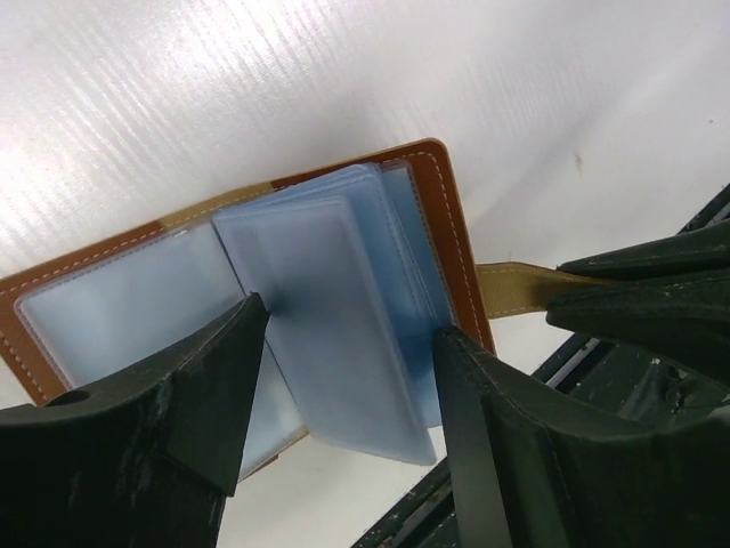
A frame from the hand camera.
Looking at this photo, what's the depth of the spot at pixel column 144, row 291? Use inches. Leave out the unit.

5.7

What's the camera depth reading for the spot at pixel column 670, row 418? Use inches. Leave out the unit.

12.3

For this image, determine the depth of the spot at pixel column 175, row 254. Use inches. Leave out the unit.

5.9

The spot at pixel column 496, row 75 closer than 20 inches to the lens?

Yes.

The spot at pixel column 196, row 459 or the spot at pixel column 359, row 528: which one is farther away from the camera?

spot at pixel column 359, row 528

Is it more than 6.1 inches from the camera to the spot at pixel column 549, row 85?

Yes.

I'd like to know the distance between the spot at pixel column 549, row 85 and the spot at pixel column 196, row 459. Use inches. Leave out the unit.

8.2

